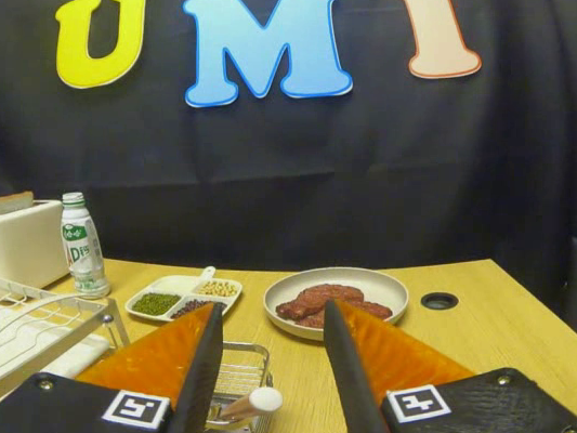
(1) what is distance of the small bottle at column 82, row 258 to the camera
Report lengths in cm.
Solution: 48.3 centimeters.
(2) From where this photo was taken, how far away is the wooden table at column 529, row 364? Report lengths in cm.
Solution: 28.2 centimeters.
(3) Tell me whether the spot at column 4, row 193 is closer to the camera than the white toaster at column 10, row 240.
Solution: No.
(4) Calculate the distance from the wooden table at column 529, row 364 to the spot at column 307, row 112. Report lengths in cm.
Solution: 61.6 centimeters.
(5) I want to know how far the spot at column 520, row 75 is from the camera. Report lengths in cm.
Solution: 58.4 centimeters.
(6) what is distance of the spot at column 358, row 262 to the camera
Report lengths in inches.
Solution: 28.6 inches.
